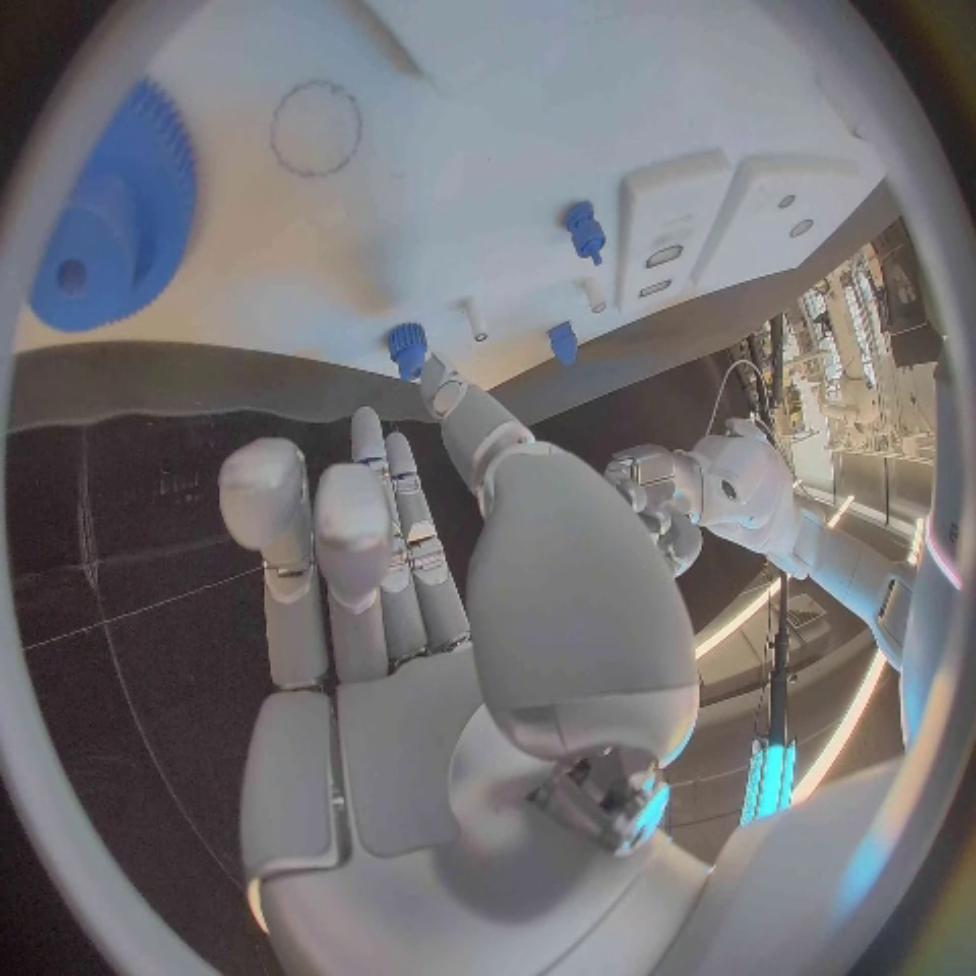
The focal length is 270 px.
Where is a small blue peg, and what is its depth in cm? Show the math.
Position in the image: (407, 346)
Endpoints: (391, 357), (427, 348)
Size in the image = sqrt((427 - 391)^2 + (357 - 348)^2) = 37 px
Actual size ≈ 2.0 cm
Depth = focal length * actual size / size in the image = 270 * 2.0 / 37 = 14.6 cm
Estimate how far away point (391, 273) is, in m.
0.102
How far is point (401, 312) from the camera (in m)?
0.131
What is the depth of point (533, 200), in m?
0.085
